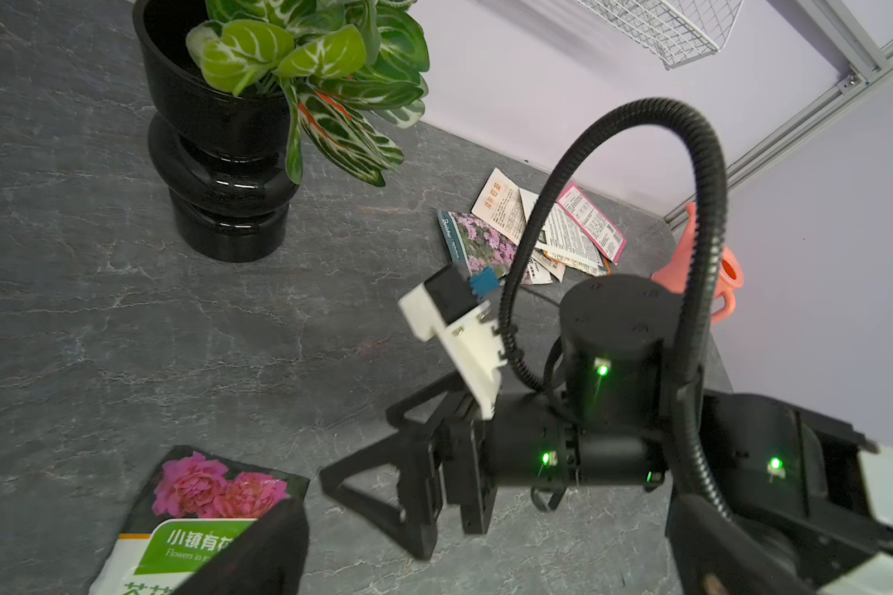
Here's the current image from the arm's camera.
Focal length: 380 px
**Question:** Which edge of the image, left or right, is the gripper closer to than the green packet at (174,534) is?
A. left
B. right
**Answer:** B.

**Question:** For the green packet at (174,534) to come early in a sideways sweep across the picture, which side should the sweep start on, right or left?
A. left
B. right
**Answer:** A.

